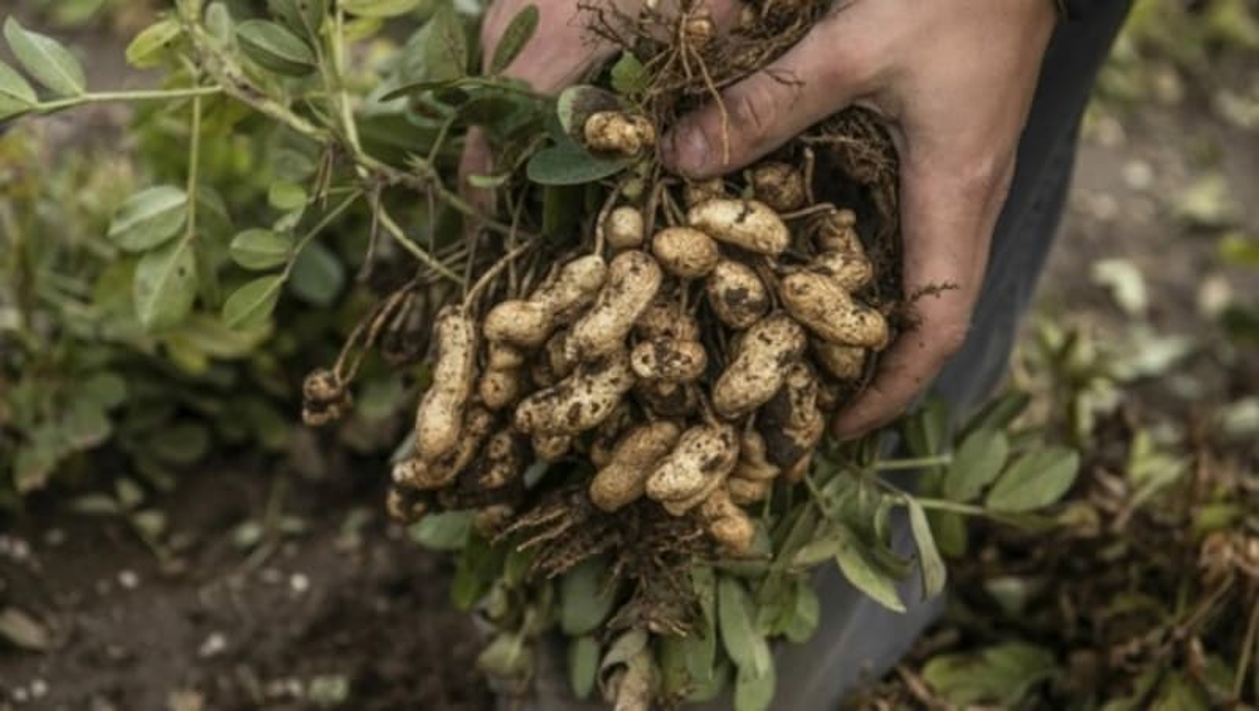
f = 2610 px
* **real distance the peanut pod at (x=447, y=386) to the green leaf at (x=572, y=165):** 0.072 m
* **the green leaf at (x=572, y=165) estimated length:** 0.029 m
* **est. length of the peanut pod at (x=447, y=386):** 0.043 m
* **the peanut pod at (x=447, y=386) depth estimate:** 0.744 m
